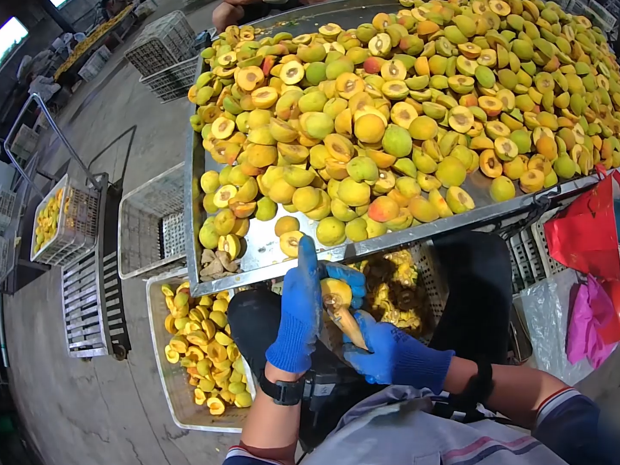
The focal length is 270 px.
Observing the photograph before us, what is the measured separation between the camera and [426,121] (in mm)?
474

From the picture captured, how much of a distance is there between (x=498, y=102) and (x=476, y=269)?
43.6cm

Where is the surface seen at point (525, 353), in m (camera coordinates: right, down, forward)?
(0.681, 0.384, 0.564)

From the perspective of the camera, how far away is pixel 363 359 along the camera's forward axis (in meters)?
0.293

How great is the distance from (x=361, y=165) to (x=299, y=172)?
0.115 metres

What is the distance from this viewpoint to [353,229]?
51.4 cm

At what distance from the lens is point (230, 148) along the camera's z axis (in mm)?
610

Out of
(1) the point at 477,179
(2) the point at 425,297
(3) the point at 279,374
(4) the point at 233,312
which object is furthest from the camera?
(2) the point at 425,297

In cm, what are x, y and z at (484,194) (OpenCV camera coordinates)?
(40.2, -9.2, 51.2)

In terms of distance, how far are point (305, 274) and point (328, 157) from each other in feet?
1.023

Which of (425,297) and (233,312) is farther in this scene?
(425,297)

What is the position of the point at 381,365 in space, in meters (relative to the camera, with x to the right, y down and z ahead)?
(0.082, 0.156, 0.275)

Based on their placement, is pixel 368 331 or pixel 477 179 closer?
pixel 368 331

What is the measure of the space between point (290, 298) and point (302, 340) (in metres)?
0.053

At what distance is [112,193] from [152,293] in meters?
0.967

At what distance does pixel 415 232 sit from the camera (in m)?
0.471

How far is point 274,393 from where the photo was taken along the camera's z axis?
28.1cm

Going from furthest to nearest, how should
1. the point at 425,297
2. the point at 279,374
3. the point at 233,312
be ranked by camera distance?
the point at 425,297 > the point at 233,312 > the point at 279,374

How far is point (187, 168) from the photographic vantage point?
0.647 meters

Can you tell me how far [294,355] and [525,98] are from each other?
3.018 ft

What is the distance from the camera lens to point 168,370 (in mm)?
734

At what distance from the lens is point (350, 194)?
49.0cm

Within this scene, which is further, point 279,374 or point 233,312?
point 233,312
